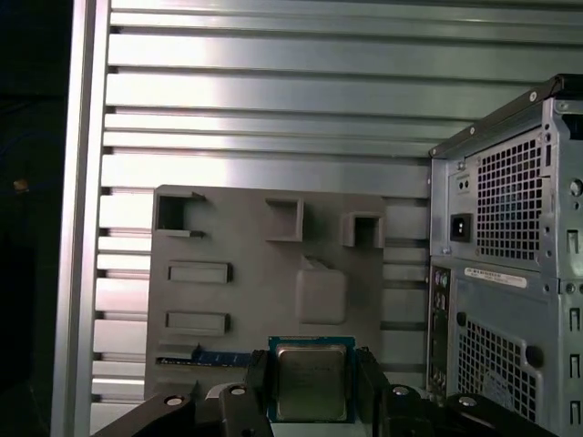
Question: What's the distance to the cpu from the camera position? Use cm. Answer in a sentence.
Answer: The camera's distance to the cpu comes out to 14.8 cm.

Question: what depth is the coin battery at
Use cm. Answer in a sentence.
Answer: I can't tell, because I don't see any coin battery.

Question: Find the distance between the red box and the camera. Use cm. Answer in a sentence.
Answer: This image doesn't seem to have a red box in it.

